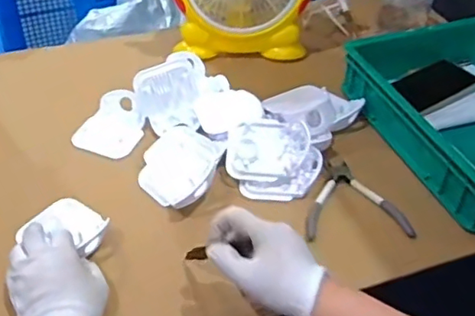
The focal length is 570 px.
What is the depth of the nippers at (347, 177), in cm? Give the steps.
Edge pixels: (305, 232), (416, 232)
True size: about 14.1 cm
Size in pixels = 416 - 305 = 111 px
Depth = focal length * true size / size in pixels = 570 * 14.1 / 111 = 72.4 cm
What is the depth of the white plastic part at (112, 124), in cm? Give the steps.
Edge pixels: (132, 91), (86, 151)
True size: about 11.0 cm
Size in pixels = sqrt((132 - 86)^2 + (151 - 91)^2) = 76 px
Depth = focal length * true size / size in pixels = 570 * 11.0 / 76 = 82.5 cm
